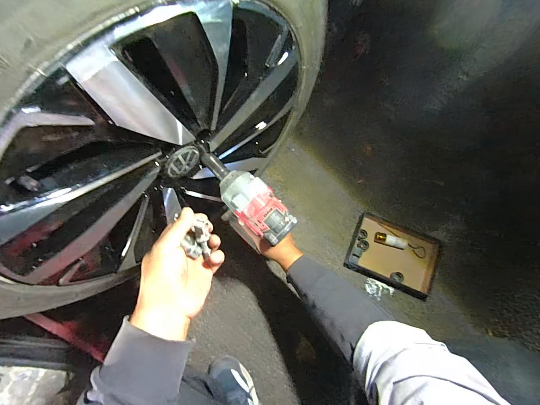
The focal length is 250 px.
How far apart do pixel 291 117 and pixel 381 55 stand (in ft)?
1.21

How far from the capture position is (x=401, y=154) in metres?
0.78

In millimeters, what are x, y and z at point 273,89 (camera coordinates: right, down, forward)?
(5, -178, 397)

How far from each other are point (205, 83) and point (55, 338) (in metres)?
0.65

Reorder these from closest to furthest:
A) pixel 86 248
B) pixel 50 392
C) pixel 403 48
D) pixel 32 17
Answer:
pixel 32 17
pixel 86 248
pixel 50 392
pixel 403 48

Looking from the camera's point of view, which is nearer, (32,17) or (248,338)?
(32,17)

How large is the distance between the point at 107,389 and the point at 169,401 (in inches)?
2.53

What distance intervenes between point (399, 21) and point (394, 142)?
314 mm

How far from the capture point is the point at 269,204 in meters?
0.43

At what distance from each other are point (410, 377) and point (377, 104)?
70.4 centimetres

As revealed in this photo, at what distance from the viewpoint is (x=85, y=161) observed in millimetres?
274

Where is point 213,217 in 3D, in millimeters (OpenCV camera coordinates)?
(-157, 42, 694)

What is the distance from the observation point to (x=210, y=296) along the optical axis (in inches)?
27.05

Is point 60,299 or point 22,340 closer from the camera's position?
point 60,299

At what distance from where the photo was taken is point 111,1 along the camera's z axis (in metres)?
0.16

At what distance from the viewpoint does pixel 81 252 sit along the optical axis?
34.0 centimetres

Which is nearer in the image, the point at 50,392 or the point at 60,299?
the point at 60,299

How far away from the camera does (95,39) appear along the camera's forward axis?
17.5 cm

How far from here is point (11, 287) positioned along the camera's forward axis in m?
0.28

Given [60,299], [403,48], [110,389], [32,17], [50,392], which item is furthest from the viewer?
[403,48]

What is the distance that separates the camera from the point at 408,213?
0.80m

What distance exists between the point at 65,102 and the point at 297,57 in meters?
0.31

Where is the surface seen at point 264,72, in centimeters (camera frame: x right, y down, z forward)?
(-0.7, -18.5, 35.8)
